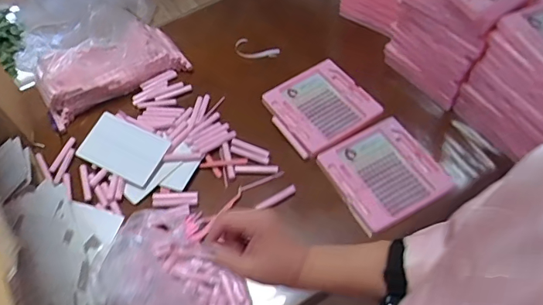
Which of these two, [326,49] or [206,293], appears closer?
[206,293]

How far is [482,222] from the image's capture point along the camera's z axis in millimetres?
328

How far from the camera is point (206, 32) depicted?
4.443ft

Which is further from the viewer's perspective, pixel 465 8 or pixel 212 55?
pixel 212 55

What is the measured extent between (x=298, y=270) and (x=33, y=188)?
1.998 ft

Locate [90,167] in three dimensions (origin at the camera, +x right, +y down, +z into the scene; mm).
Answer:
(-380, 32, 972)

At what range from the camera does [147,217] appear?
841mm

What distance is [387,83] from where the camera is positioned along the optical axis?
1.036 meters

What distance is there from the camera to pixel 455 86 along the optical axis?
0.943m

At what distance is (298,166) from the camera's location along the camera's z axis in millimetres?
934

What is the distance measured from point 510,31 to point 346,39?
1.514 ft

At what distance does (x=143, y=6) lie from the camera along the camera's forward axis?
8.291ft

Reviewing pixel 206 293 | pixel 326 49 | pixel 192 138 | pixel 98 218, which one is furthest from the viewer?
pixel 326 49

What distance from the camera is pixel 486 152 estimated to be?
970 millimetres

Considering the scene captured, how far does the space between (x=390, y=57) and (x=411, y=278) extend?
0.666m

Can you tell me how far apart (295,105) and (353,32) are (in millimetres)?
316

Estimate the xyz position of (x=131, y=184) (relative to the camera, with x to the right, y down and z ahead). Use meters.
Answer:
(-0.282, 0.065, 0.932)

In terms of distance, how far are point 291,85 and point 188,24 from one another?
1.564 feet

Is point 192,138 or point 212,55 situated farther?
point 212,55

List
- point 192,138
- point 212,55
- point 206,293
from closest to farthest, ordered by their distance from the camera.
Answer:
point 206,293 < point 192,138 < point 212,55

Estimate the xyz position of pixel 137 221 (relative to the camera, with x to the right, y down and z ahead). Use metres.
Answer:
(-0.246, 0.127, 0.848)

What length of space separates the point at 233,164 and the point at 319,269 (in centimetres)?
44.1

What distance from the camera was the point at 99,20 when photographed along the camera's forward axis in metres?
1.068
